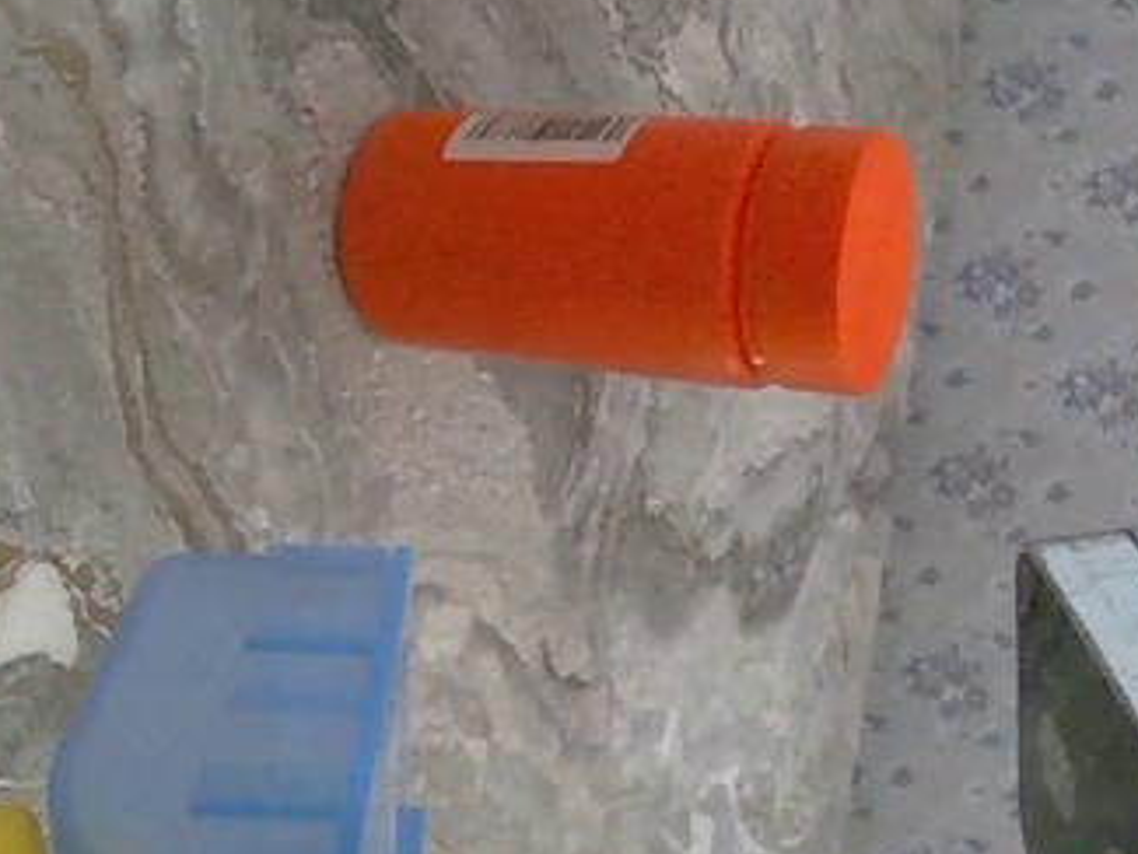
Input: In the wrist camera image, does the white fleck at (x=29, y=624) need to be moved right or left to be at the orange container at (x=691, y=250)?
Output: Right
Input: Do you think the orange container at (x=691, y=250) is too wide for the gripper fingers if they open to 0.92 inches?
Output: Yes
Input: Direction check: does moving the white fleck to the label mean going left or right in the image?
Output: Right
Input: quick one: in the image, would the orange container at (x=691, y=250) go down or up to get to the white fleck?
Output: Down
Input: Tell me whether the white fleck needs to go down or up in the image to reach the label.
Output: Up
